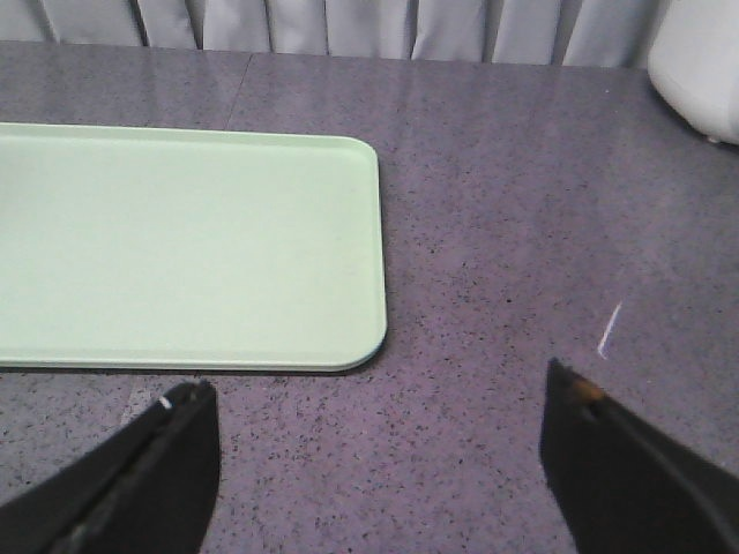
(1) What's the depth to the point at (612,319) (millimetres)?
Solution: 383 millimetres.
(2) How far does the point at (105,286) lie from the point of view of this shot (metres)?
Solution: 0.380 metres.
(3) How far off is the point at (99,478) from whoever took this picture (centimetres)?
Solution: 7.9 centimetres.
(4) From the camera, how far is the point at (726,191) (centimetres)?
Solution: 50.5 centimetres.
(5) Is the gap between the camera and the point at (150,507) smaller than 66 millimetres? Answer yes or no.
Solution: No.
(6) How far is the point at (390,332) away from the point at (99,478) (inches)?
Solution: 11.4 inches.
